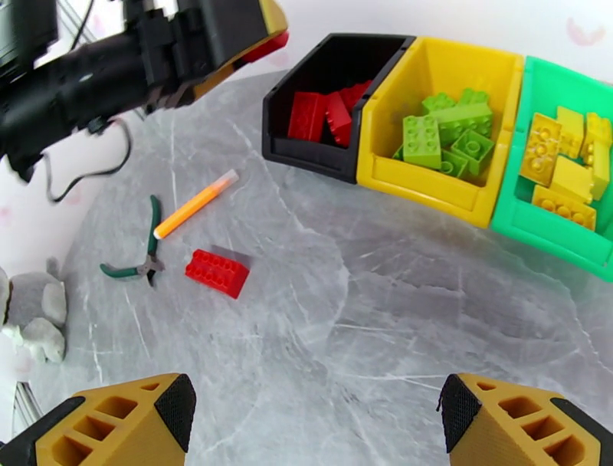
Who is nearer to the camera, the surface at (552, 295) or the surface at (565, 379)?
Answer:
surface at (565, 379)
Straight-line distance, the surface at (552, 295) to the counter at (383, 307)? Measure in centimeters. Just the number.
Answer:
14.2
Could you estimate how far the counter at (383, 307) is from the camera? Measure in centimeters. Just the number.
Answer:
24.7
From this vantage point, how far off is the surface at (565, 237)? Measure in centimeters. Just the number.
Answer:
17.7
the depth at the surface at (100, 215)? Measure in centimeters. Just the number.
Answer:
49.3
